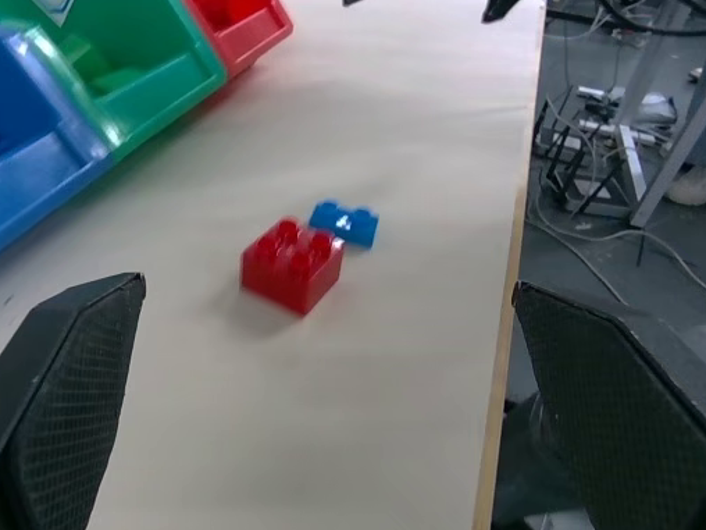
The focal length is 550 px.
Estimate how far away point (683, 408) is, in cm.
6.1
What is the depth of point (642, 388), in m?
0.066
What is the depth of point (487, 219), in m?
0.276
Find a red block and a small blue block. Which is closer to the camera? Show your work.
Red block: at (292, 265), depth ≈ 21.4 cm
Small blue block: at (350, 224), depth ≈ 25.7 cm
Comparison: 21.4 < 25.7
Answer: red block
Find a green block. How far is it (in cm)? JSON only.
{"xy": [134, 60], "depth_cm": 35.4}
